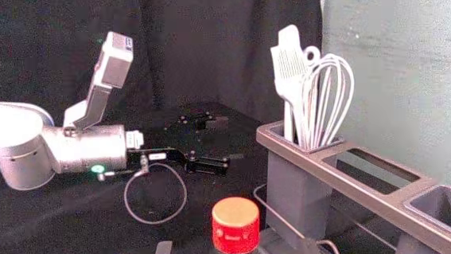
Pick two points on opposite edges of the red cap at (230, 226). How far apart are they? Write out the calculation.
Physical span: about 2.7 cm
Endpoints: (212, 226), (258, 226)
Span in pixels = 258 - 212 = 46 px
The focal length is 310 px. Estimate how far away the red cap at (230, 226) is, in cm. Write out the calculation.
Depth = focal length * physical span / span in pixels = 310 * 2.7 / 46 = 18.2 cm
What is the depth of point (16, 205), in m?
0.483
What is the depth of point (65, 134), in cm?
36.0
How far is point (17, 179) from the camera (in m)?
0.361
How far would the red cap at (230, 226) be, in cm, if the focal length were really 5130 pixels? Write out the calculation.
Depth = focal length * physical span / span in pixels = 5130 * 2.7 / 46 = 301.1 cm
